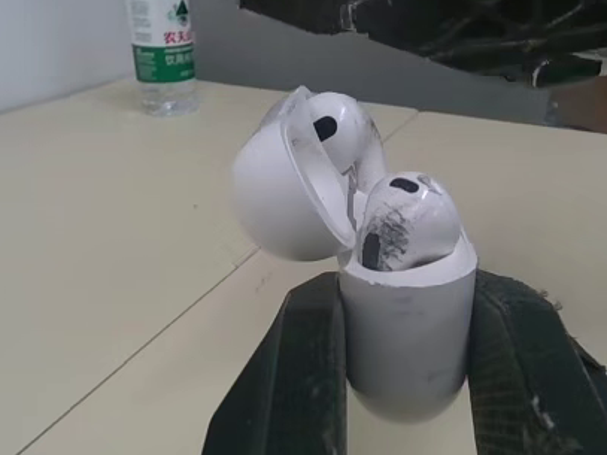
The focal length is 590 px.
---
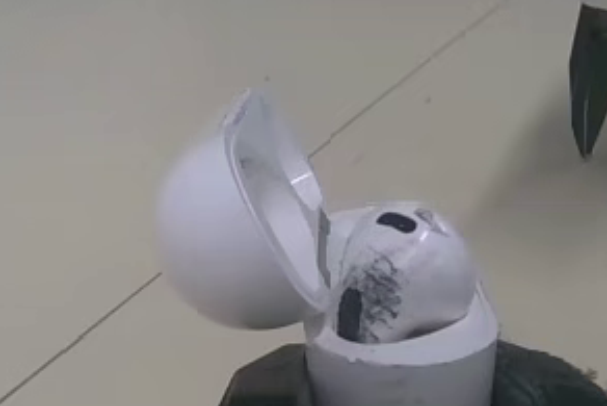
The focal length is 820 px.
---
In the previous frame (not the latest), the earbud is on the right.
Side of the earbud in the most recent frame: right.
